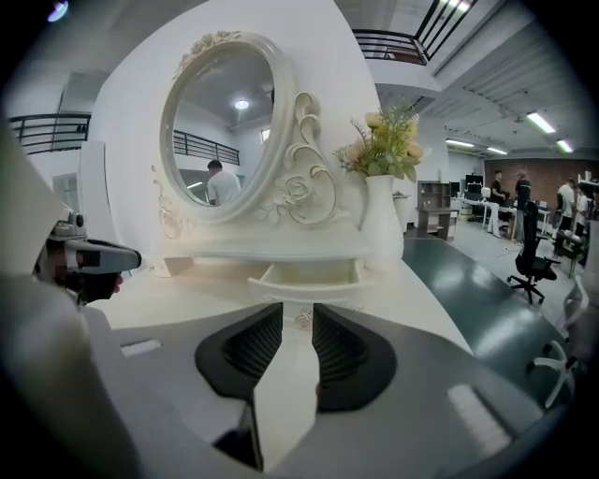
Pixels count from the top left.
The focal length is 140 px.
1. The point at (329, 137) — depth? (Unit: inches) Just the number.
12
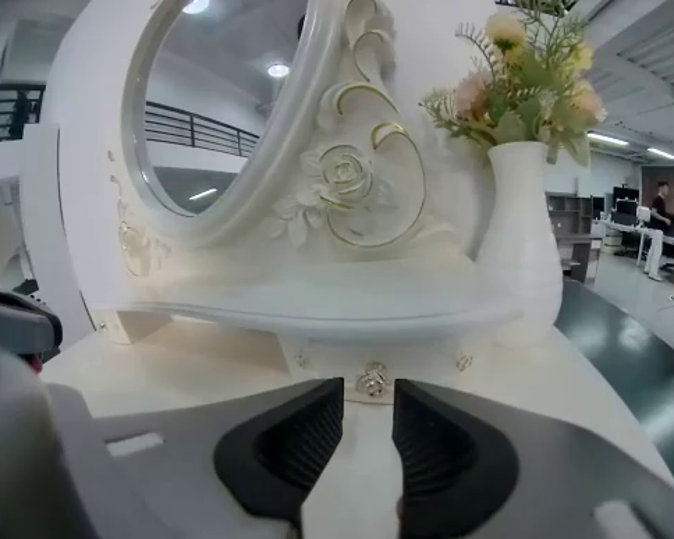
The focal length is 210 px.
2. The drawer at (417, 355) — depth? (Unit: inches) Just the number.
6
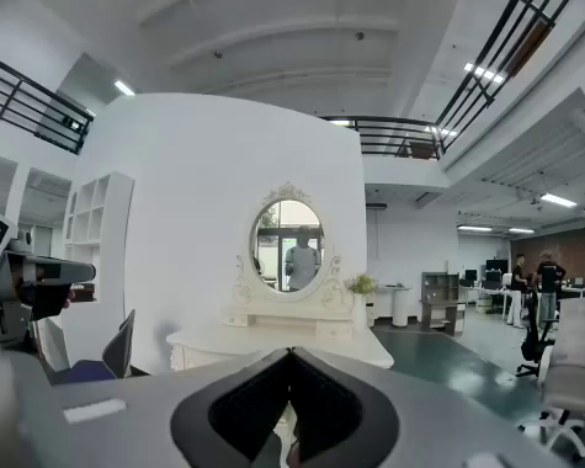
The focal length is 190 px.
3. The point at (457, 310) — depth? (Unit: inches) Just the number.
127
